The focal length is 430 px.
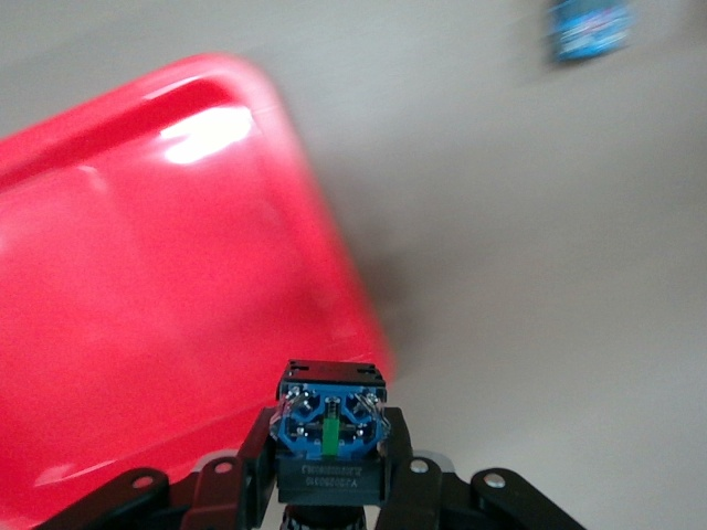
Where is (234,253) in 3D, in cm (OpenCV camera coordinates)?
(-9.1, -1.2, 31.7)

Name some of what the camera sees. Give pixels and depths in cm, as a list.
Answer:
- button (331, 424): 12.8 cm

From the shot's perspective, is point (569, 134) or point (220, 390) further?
point (220, 390)

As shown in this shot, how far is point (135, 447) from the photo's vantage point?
365 mm

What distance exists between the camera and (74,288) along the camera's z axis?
31.6cm

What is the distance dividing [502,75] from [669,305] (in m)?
0.24

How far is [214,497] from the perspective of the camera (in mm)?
100

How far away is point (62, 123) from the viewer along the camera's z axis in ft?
0.84

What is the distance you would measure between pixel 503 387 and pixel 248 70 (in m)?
0.32

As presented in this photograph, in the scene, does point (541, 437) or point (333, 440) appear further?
point (541, 437)

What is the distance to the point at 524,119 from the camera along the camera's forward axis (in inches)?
12.13

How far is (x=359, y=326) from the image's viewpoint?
0.31 meters

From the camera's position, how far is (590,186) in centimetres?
32.6

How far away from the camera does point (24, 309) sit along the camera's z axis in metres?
0.32

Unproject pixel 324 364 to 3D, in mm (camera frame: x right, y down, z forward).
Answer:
(-12, 36, 161)

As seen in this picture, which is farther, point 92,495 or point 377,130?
point 377,130

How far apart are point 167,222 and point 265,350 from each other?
0.405 feet

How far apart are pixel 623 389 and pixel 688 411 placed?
0.08m
